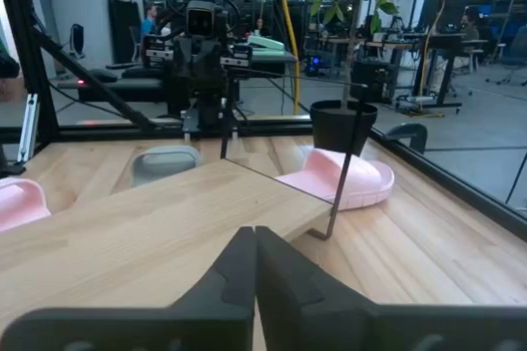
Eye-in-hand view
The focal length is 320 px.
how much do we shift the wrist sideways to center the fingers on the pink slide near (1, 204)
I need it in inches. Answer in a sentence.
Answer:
Laterally, the pink slide near (1, 204) lies away from the gripper tips by 11.1 in left.
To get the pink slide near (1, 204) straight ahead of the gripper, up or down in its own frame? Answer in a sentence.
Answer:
To aim directly at the pink slide near (1, 204), the end effector must shift, in its own frame, down.
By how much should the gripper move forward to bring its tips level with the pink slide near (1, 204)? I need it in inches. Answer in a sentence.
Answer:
In the pointing direction, the distance still to close between the jaws and the pink slide near (1, 204) is 10.0 in.
